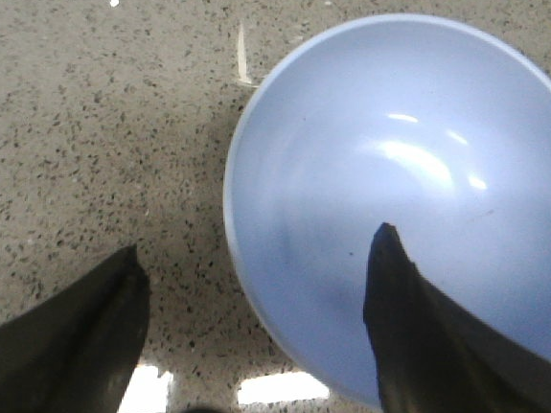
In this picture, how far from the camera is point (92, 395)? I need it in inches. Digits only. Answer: 3.3
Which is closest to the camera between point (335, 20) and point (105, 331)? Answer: point (105, 331)
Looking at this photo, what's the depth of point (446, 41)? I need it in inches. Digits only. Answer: 6.8
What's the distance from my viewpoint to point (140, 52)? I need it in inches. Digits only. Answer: 8.3
